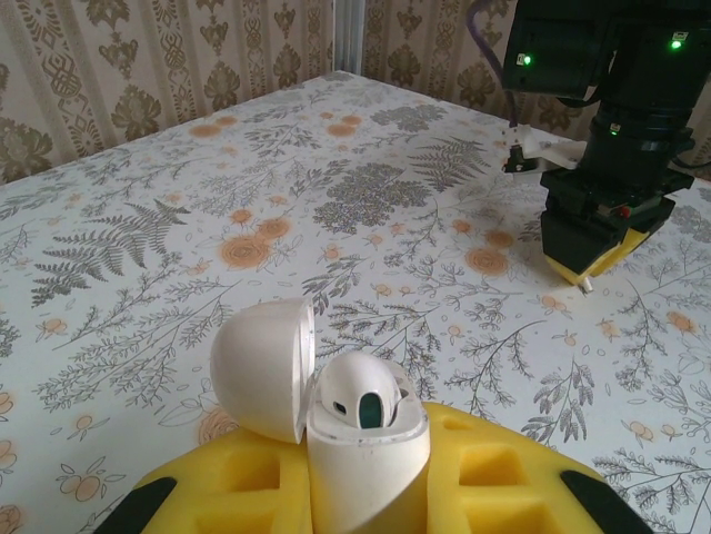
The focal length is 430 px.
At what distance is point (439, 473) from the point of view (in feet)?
0.205

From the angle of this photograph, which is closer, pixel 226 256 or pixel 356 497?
pixel 356 497

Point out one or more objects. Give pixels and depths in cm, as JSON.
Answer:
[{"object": "charging case", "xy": [366, 451], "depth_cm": 6.2}]

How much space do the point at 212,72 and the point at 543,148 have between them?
47.7 cm

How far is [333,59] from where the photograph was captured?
82.0 centimetres

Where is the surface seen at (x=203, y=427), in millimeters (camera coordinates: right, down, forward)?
(-94, 97, 260)

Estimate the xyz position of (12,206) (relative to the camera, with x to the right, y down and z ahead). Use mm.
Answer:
(-339, -60, 419)

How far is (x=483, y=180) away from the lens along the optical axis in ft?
1.693

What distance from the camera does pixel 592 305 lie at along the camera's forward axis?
14.26 inches

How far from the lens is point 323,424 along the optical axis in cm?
6.7

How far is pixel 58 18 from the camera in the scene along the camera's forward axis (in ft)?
1.442

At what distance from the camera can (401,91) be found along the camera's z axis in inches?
29.02

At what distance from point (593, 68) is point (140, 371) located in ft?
1.186

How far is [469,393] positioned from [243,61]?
23.28 inches

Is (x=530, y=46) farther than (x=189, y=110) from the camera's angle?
No

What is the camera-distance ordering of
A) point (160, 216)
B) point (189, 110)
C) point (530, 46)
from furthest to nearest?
point (189, 110)
point (160, 216)
point (530, 46)

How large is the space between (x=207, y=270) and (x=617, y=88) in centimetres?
33.6

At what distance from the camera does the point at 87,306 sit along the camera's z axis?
32.8cm
